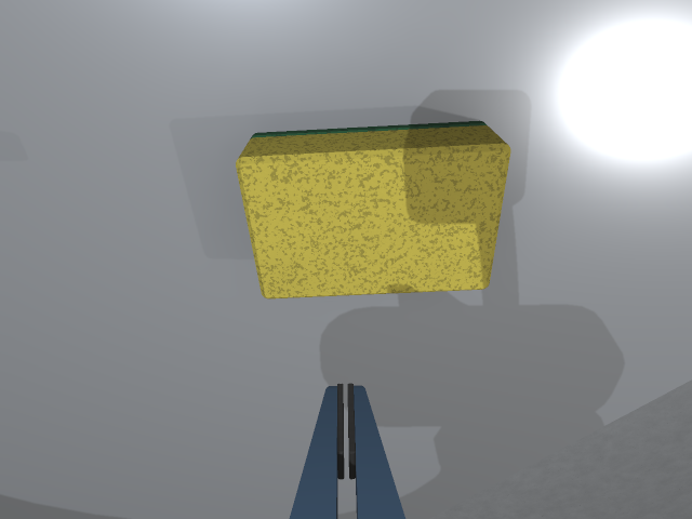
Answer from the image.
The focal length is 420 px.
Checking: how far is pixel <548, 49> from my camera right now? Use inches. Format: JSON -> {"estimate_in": 6.3}
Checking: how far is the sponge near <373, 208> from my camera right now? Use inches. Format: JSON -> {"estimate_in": 6.2}
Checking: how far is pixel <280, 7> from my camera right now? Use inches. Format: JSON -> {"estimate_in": 6.0}
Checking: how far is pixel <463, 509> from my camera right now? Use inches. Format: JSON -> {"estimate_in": 82.0}
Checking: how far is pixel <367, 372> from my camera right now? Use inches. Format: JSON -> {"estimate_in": 10.0}
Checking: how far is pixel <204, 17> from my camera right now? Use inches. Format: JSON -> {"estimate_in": 6.0}
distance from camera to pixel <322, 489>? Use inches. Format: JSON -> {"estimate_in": 2.7}
